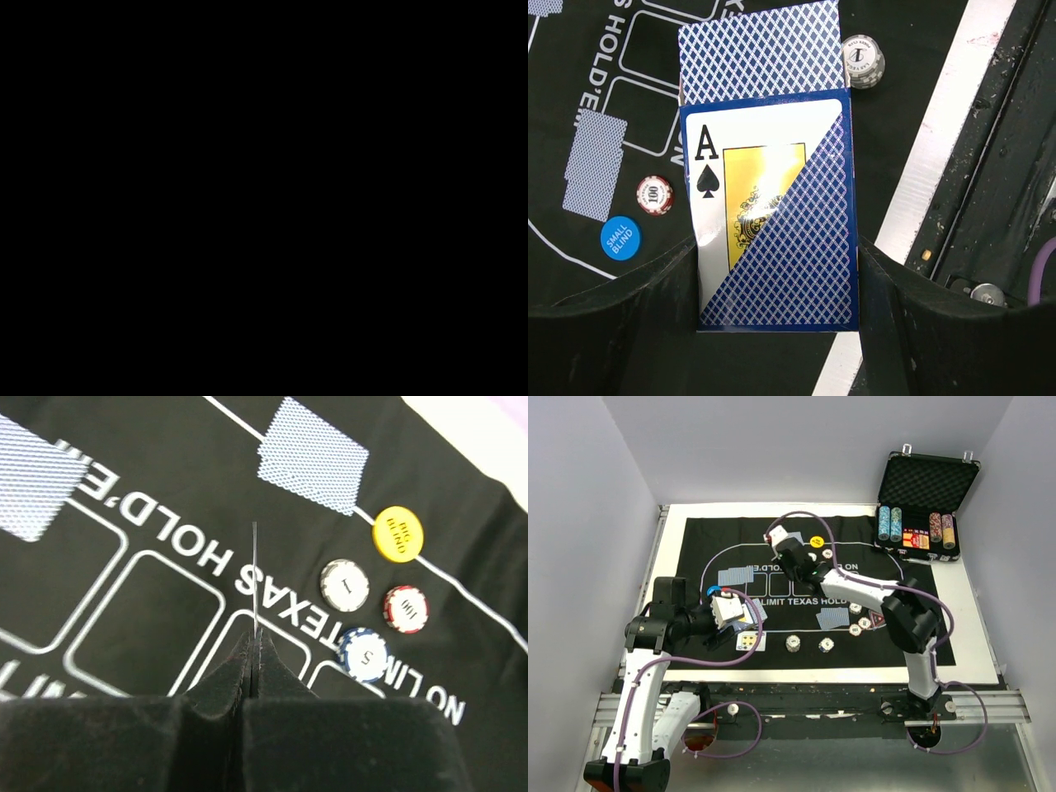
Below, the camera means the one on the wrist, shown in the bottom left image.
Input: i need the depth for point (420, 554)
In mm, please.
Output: 306 mm
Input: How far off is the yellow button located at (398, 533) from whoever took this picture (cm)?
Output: 29.4 cm
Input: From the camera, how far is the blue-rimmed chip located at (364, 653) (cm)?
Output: 26.3 cm
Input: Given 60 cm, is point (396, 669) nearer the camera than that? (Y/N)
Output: Y
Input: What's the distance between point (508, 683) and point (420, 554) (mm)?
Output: 159 mm
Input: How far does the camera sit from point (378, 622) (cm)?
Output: 28.4 cm
